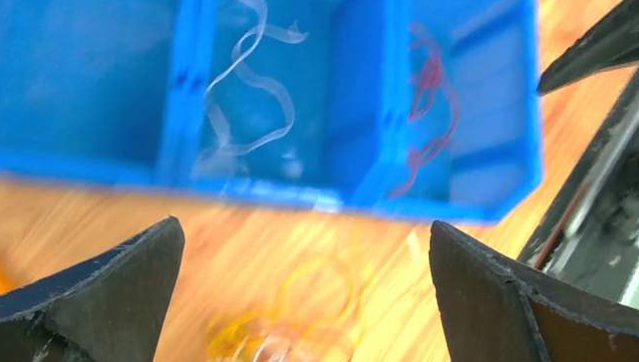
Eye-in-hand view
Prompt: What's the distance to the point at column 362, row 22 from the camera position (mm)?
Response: ~375 millimeters.

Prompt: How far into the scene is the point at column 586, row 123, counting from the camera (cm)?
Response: ~57.3 centimeters.

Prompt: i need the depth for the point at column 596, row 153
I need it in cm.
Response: ~57.3 centimeters.

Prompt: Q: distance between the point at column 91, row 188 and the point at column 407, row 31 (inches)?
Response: ~11.2 inches.

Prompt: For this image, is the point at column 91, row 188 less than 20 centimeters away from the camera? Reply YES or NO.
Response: NO.

